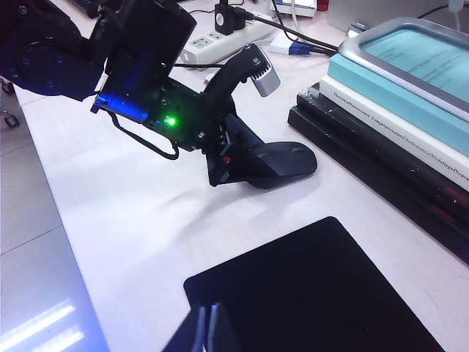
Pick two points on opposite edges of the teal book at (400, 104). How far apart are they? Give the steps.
Physical span ≈ 2.7 cm
Edge pixels: (396, 113), (409, 91)
Span in pixels = sqrt((409 - 396)^2 + (113 - 91)^2) = 26 px
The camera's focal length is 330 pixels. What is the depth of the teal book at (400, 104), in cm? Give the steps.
Distance from the camera = focal length * physical span / span in pixels = 330 * 2.7 / 26 = 34.3 cm
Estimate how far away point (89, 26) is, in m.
0.76
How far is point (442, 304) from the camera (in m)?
0.30
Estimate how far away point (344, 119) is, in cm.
41.4
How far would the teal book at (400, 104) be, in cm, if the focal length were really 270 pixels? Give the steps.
Distance from the camera = focal length * physical span / span in pixels = 270 * 2.7 / 26 = 28.0 cm
